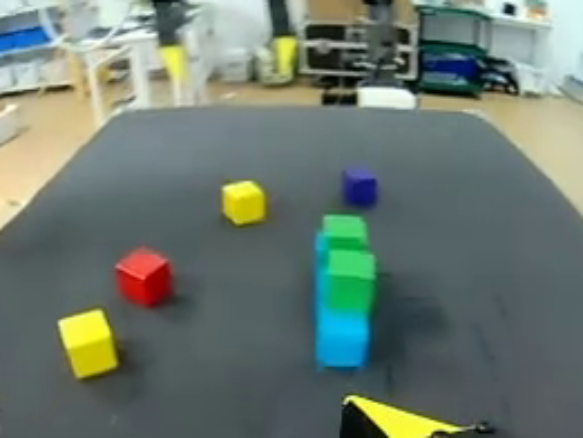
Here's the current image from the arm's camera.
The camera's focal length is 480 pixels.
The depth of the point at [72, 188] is 537 mm.
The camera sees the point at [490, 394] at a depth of 287 mm.
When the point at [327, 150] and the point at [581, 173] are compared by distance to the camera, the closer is the point at [327, 150].
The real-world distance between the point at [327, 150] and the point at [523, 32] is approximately 4626 mm.
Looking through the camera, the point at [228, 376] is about 297 mm away.
